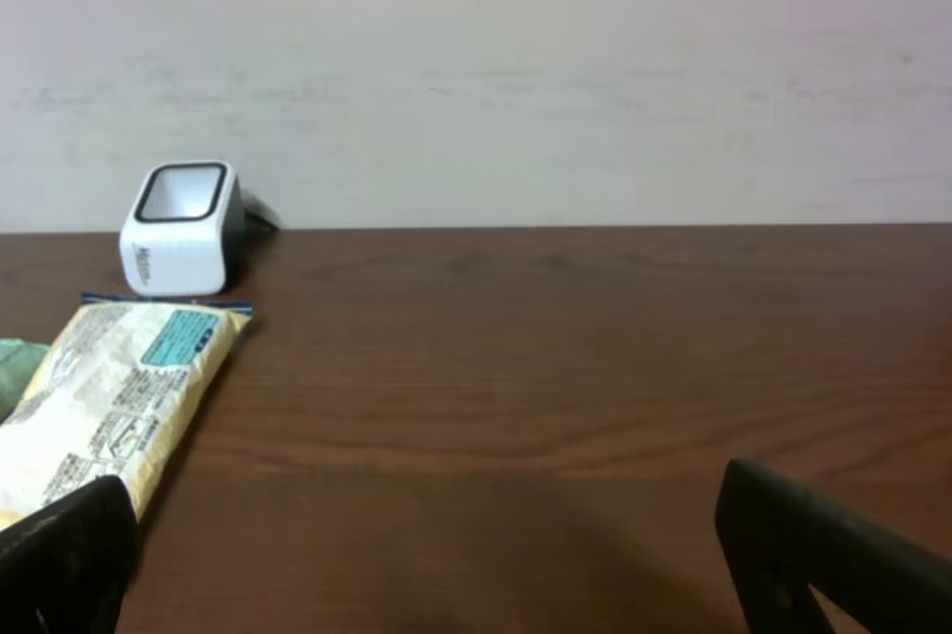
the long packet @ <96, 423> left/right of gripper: left
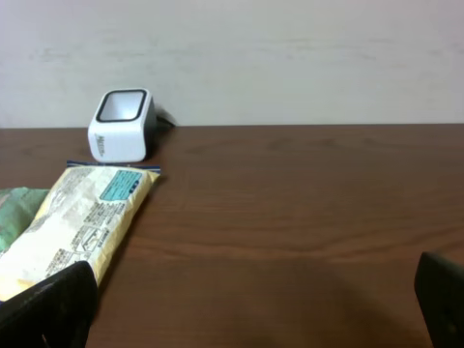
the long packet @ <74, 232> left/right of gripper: left
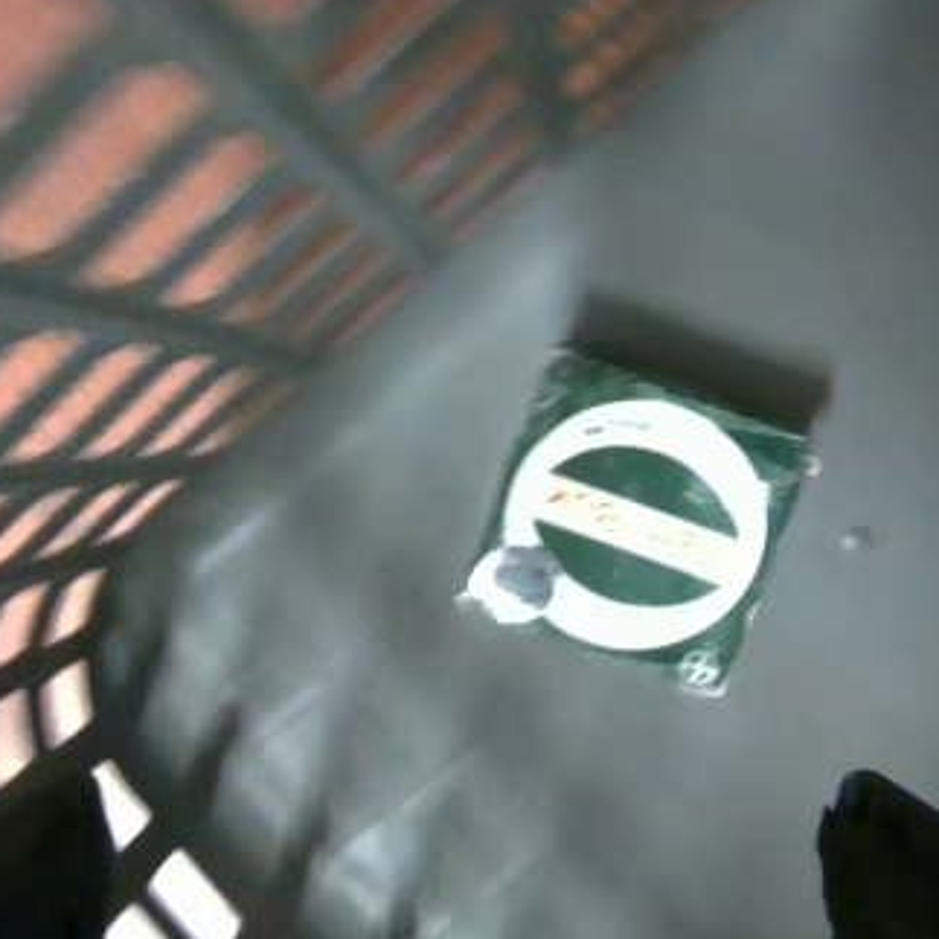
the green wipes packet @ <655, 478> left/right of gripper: right
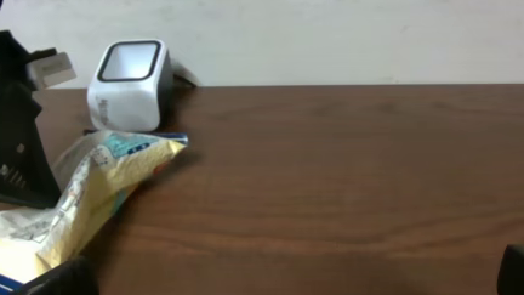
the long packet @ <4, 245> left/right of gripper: left
